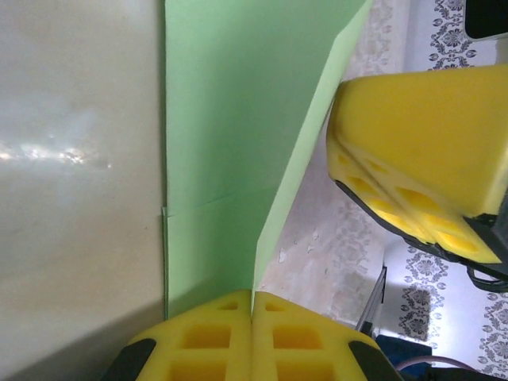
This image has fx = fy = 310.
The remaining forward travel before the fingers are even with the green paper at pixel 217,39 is 1.3 cm.
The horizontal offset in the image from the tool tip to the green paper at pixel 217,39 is 0.8 cm to the left.
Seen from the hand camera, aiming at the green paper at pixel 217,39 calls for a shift up.
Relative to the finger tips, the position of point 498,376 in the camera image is lower.
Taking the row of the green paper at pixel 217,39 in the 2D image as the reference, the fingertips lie below it.
